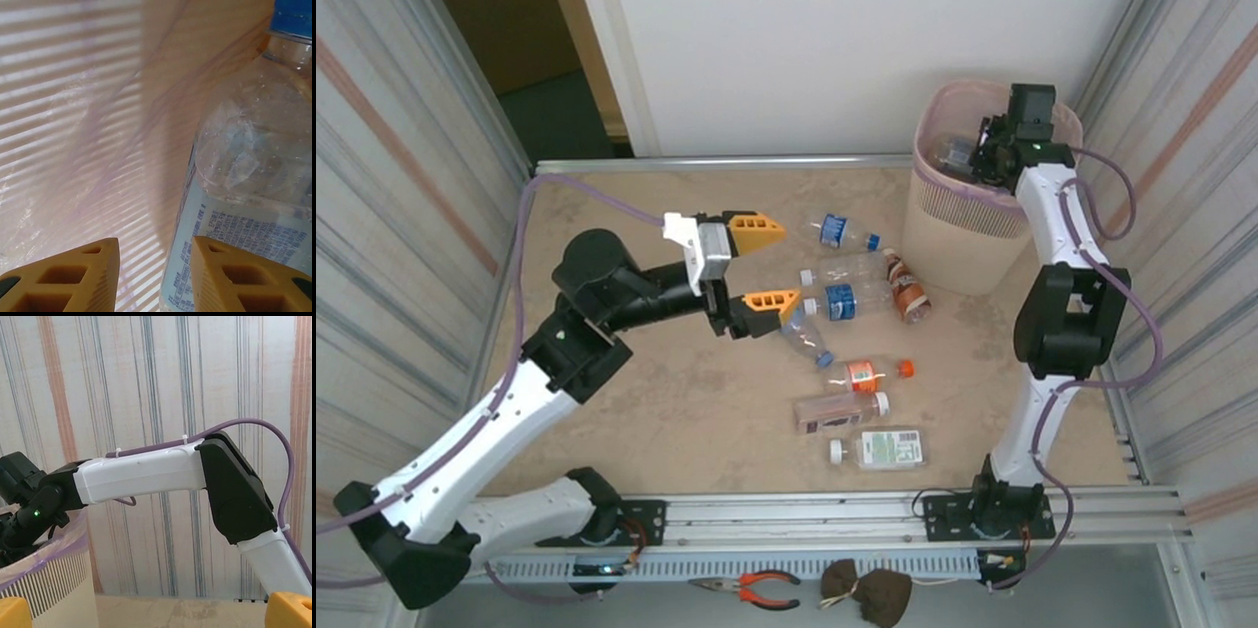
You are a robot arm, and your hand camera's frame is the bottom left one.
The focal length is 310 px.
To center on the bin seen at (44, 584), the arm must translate left.
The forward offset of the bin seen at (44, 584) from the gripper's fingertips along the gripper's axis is 11 in.
